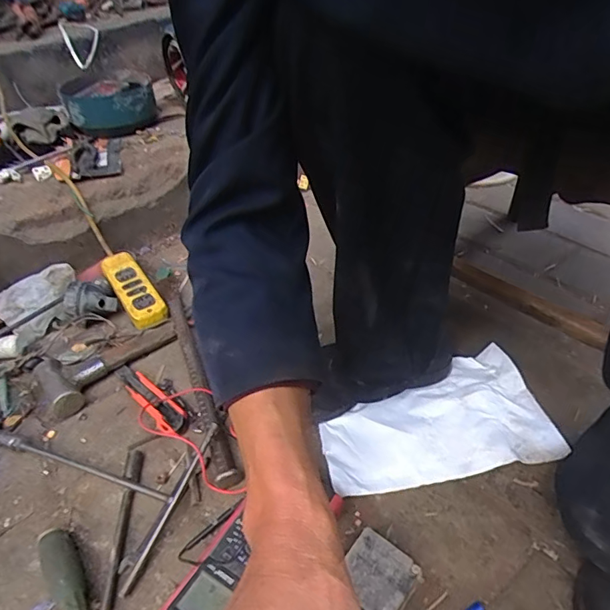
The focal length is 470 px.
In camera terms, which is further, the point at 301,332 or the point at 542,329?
the point at 542,329

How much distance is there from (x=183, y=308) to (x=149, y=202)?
27.9 cm

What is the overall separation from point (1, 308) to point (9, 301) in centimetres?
1.6

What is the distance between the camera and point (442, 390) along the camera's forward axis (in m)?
0.61

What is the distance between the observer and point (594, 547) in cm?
36.0

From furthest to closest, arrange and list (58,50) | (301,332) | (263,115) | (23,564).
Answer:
(58,50) → (23,564) → (301,332) → (263,115)

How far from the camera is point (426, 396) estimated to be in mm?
609

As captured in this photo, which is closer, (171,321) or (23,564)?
(23,564)

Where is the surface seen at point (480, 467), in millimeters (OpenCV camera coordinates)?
(195, 181, 522)

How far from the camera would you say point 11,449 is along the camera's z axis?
61.0 centimetres

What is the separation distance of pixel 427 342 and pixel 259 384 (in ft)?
0.96

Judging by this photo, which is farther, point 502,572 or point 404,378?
point 404,378

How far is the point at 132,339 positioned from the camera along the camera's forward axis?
2.478 feet

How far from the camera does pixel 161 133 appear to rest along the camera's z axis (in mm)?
1037

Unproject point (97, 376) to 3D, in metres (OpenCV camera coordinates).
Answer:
(-0.304, 0.104, 0.688)

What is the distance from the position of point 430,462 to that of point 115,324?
21.70 inches

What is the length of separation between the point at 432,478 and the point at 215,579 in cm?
24.8

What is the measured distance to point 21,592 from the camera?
1.548 ft

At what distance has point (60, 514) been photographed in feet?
1.76

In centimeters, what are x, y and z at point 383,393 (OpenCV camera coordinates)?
(9.1, 10.2, 54.3)

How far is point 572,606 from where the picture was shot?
0.41 meters

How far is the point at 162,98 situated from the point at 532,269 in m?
0.97

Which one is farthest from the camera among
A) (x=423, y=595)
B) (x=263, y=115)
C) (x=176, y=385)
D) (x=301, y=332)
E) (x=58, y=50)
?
(x=58, y=50)
